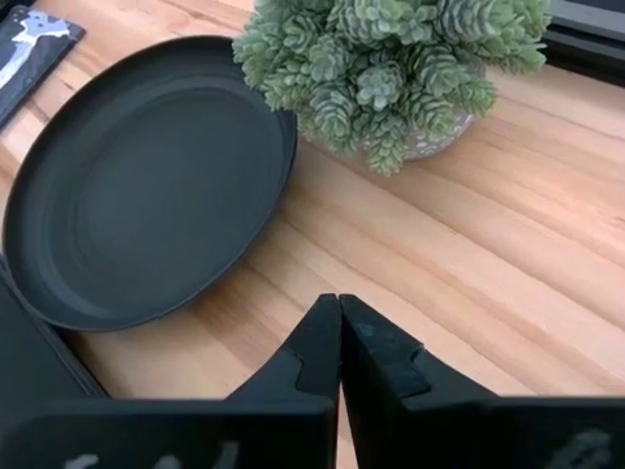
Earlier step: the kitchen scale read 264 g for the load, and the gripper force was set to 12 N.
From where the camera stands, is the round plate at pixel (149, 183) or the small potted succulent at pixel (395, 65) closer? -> Out of the round plate at pixel (149, 183) and the small potted succulent at pixel (395, 65), closest to the camera is the small potted succulent.
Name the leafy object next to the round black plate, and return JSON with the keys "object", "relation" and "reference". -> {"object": "potted succulent", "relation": "next to", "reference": "round black plate"}
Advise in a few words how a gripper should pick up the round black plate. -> Pinch the rim and keep it level.
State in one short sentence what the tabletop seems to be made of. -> The tabletop seems to be made of wood.
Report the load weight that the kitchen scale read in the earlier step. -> 264 g
